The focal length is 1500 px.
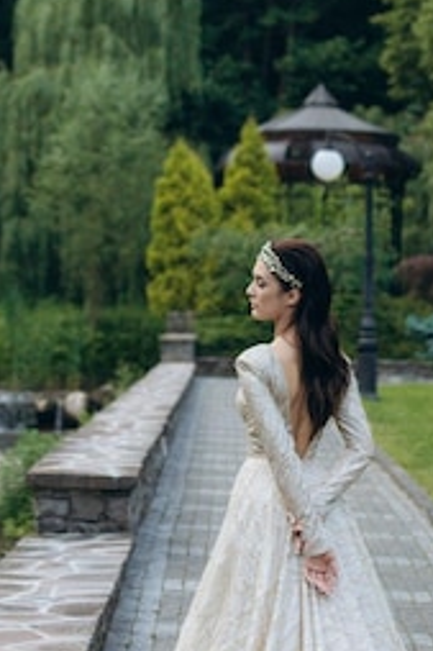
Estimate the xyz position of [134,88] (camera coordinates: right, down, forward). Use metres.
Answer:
(-1.62, -4.69, 29.40)

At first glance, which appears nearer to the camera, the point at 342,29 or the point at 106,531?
the point at 106,531

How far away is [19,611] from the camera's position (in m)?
6.84

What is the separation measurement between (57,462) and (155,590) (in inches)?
48.2

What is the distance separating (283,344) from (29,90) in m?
26.4

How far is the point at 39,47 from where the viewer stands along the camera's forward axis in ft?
102

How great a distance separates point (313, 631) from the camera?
14.2 ft

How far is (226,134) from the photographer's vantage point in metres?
39.5

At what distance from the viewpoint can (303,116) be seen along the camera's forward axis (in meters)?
28.0

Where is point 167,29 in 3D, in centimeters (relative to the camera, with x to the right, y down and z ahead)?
(-103, -627, 3145)

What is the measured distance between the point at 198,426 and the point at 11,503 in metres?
4.25

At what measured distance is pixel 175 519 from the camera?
11.1m

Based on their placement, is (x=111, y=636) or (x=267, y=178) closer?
(x=111, y=636)

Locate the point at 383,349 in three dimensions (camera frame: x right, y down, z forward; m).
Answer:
(3.04, 0.44, 27.41)

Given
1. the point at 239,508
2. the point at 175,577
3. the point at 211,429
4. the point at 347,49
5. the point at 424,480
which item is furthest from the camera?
the point at 347,49

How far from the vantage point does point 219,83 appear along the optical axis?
3898 cm

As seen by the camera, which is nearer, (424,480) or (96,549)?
(96,549)

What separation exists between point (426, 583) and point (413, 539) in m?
1.55

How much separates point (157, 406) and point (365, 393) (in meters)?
7.70

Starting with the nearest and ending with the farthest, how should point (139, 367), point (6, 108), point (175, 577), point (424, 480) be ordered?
point (175, 577), point (424, 480), point (139, 367), point (6, 108)

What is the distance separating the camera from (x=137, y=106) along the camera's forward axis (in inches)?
1156

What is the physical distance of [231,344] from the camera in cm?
2630

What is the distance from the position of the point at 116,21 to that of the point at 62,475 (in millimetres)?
23633
